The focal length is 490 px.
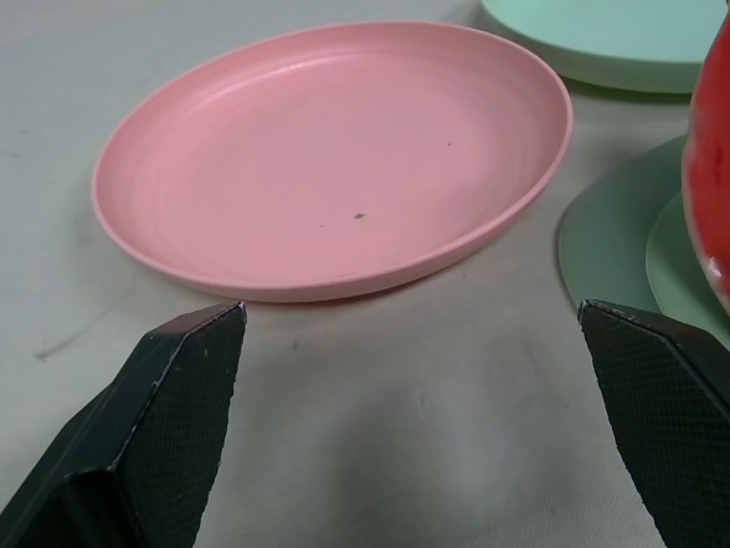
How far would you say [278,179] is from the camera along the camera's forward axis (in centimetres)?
21.9

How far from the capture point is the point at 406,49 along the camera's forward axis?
26.2cm

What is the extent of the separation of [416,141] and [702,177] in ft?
0.399

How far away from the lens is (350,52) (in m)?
0.275

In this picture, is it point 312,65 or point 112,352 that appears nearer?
point 112,352

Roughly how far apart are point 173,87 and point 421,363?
188mm

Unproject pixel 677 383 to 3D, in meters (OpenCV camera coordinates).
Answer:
(0.045, 0.016, 0.070)

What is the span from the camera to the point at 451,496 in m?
0.122

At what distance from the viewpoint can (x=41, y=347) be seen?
0.172 m

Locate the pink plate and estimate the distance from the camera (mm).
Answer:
[333,162], 222 mm

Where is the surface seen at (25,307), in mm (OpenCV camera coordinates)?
(-132, 13, 189)

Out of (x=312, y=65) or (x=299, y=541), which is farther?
(x=312, y=65)

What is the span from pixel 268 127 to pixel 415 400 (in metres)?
0.165

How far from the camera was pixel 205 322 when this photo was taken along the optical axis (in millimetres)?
85

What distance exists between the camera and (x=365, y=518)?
120 mm

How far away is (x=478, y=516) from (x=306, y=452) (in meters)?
0.048

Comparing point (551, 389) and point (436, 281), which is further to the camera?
point (436, 281)

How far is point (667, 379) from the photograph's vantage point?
7.2 cm
